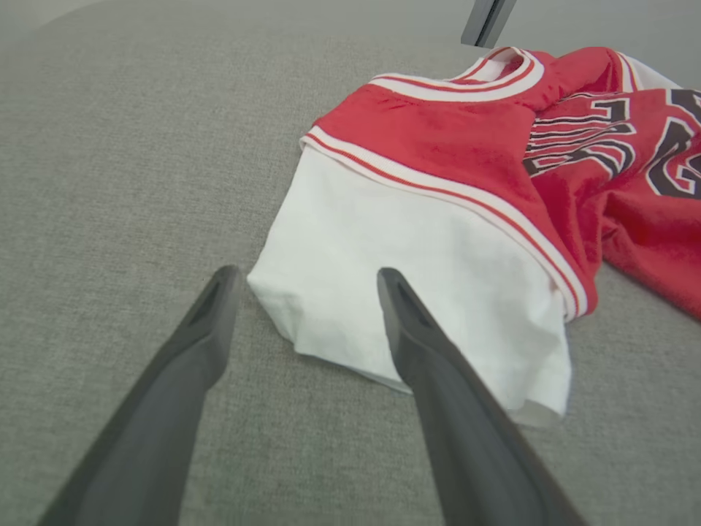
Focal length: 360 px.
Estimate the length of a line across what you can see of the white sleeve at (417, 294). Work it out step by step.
True size ≈ 12.5 cm
Endpoints: (268, 235), (568, 355)
Size in the image = sqrt((568 - 268)^2 + (355 - 235)^2) = 323 px
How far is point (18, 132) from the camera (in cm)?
19.9
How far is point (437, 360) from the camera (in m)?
0.07
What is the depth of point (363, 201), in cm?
17.7
